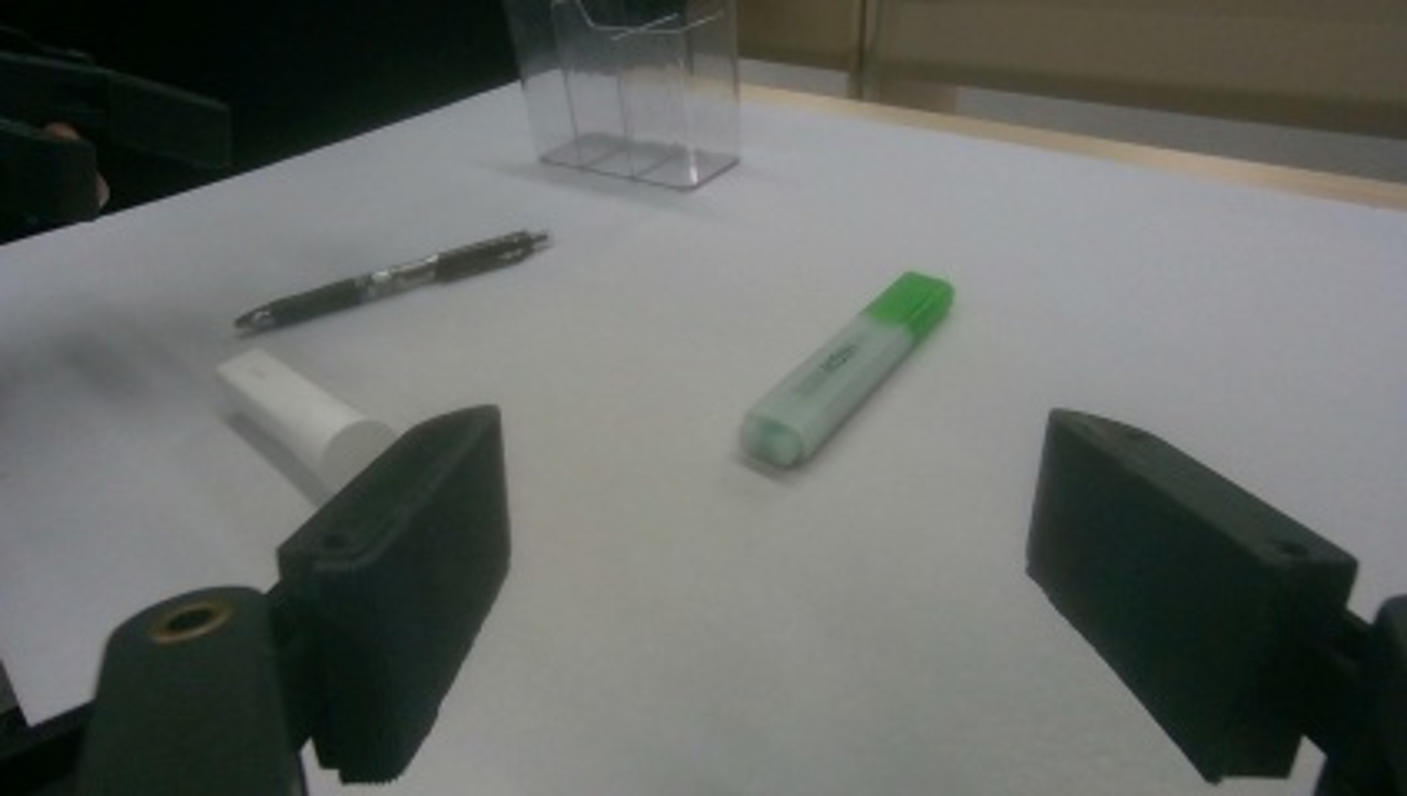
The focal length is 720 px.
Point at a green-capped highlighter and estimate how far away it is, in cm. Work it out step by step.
Pixel: (847, 366)
Edge pixels: (824, 347), (871, 394)
Apparent span = √((871 − 824)² + (394 − 347)²) = 66 px
Real span ≈ 2.3 cm
Depth = focal length × real span ÷ apparent span = 720 × 2.3 ÷ 66 = 25.1 cm
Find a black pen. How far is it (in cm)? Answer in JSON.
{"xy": [393, 280], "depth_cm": 34.5}
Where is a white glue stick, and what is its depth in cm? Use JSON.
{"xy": [303, 419], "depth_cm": 23.4}
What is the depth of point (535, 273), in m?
0.35
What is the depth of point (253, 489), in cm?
24.3
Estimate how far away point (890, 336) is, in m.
0.27
